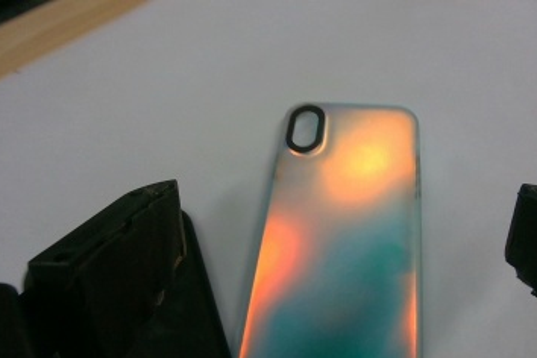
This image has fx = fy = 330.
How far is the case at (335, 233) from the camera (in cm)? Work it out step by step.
True size ≈ 7.6 cm
Opposite edges: (263, 233), (419, 235)
Apparent size = √((419 − 263)² + (235 − 233)²) = 156 px
Depth = focal length × true size ÷ apparent size = 330 × 7.6 ÷ 156 = 16.1 cm
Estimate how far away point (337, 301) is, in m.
0.146
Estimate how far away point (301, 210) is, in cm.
16.5
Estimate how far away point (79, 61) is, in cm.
22.7
